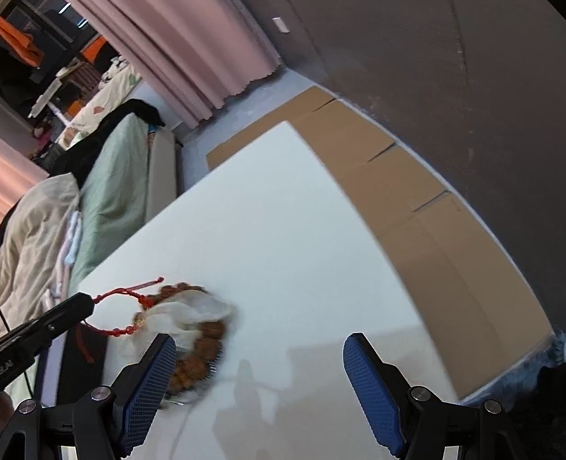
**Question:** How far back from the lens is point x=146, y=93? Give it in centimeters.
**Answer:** The depth of point x=146, y=93 is 139.2 centimeters.

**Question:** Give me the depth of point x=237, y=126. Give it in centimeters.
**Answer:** Point x=237, y=126 sits 141.5 centimeters from the camera.

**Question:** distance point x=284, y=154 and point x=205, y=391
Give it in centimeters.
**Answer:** The distance separating point x=284, y=154 and point x=205, y=391 is roughly 23.6 centimeters.

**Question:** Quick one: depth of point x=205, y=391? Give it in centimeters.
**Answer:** Along the camera's viewing axis, point x=205, y=391 is 17.8 centimeters out.

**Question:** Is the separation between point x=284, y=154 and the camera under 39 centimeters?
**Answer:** yes

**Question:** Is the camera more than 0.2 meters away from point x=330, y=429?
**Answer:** no

